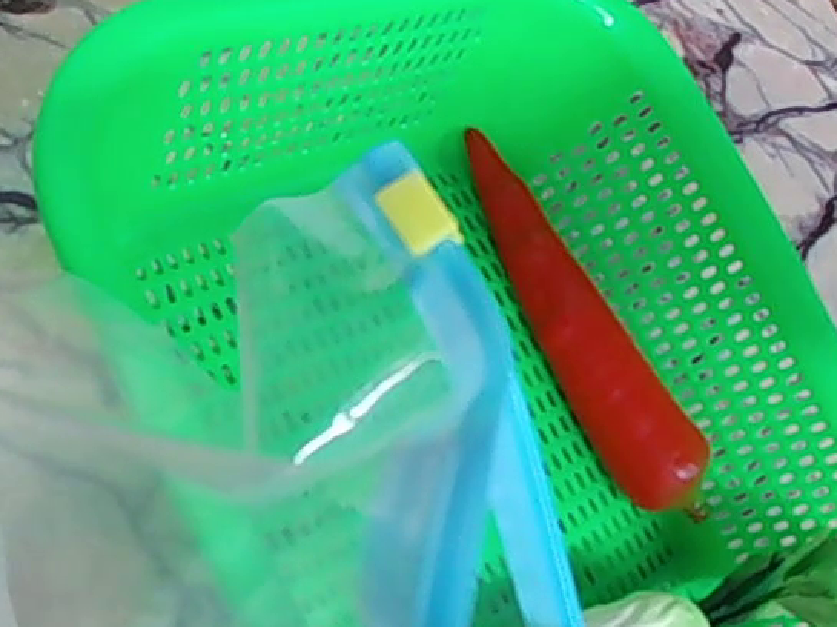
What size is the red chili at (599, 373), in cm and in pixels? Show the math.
True span ≈ 15.1 cm
Edges: (482, 208), (690, 503)
Apparent span = √((690 - 482)² + (503 - 208)²) = 361 px
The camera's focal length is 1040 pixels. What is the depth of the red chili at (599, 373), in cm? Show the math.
Depth = focal length × true span / apparent span = 1040 × 15.1 / 361 = 43.5 cm
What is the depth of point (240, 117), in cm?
34.5
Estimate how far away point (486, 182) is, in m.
0.438
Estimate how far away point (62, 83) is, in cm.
26.4
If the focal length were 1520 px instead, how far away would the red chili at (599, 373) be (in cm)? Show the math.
Depth = focal length × true span / apparent span = 1520 × 15.1 / 361 = 63.6 cm
